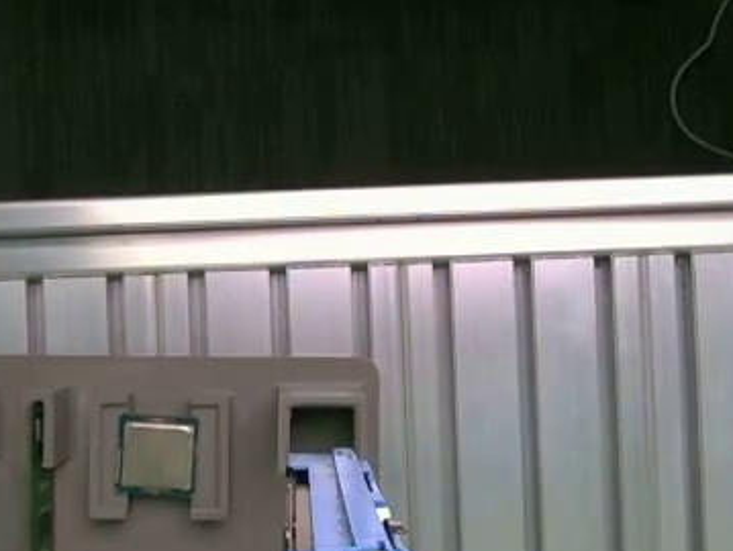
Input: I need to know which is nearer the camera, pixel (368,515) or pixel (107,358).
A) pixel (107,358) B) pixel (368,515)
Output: B)
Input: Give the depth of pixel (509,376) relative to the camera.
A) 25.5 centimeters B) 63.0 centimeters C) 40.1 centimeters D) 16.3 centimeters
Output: C)
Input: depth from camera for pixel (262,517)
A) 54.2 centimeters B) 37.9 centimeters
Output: B)
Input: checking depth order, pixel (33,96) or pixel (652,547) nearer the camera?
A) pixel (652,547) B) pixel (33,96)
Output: A)
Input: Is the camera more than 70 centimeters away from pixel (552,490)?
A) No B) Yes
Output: A)
